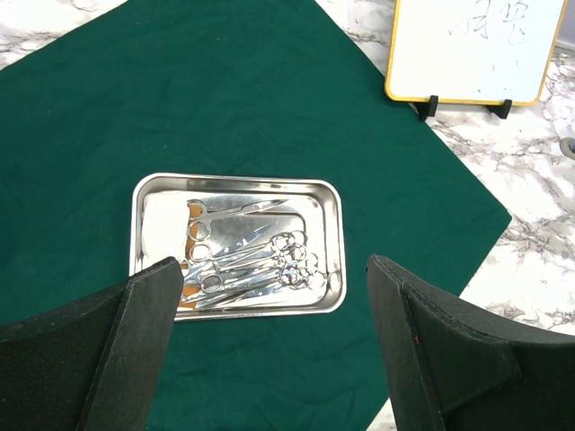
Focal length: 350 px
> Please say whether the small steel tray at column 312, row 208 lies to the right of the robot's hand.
yep
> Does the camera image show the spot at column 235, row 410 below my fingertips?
Yep.
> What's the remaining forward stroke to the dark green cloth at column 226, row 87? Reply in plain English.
36.1cm or so.
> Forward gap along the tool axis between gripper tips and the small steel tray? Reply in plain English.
That'd be 23.3cm.
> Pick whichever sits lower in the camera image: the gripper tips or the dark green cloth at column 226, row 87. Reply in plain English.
In the camera image, the gripper tips appear lower than the dark green cloth at column 226, row 87.
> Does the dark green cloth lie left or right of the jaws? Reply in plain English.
I'd say left.
